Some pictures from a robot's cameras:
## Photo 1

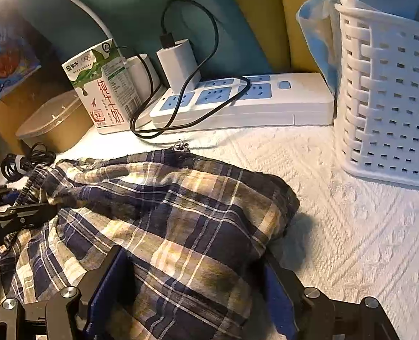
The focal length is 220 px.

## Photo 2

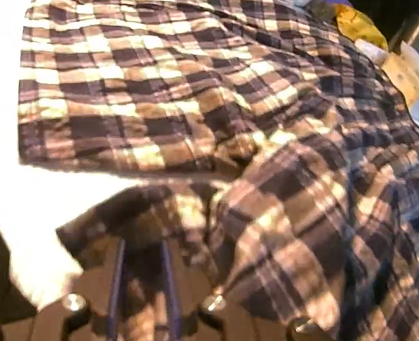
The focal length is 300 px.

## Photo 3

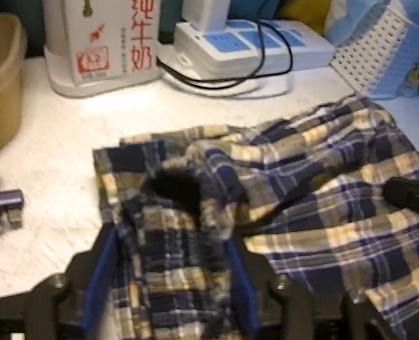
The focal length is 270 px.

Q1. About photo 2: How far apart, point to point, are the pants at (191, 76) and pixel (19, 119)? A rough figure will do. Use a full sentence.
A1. In the real scene, the pants at (191, 76) and pixel (19, 119) are separated by 0.14 m, point to point.

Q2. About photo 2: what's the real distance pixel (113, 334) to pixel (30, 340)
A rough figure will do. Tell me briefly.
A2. Straight-line distance, pixel (113, 334) to pixel (30, 340): 0.02 m.

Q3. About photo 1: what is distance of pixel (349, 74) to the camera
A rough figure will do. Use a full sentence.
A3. The distance from the camera to pixel (349, 74) is 0.10 m.

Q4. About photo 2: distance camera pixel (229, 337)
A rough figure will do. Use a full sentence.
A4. Relative to the camera, pixel (229, 337) sits at a depth of 0.07 m.

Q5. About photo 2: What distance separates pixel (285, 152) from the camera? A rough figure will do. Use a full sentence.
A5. The distance from the camera to pixel (285, 152) is 0.18 m.

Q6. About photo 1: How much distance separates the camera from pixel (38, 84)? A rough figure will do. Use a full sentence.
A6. In camera coordinates, pixel (38, 84) has a depth of 0.33 m.

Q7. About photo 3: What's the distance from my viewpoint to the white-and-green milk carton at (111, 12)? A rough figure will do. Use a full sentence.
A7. Looking through the camera, the white-and-green milk carton at (111, 12) is about 0.13 m away.

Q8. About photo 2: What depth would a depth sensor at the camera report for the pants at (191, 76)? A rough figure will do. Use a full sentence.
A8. The distance between the camera and the pants at (191, 76) comes out to 0.23 m.

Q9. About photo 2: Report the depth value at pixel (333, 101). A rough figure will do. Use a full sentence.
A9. The depth of pixel (333, 101) is 0.28 m.

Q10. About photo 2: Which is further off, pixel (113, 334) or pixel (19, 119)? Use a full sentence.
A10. Between pixel (113, 334) and pixel (19, 119), the one lying at greater depth is pixel (19, 119).

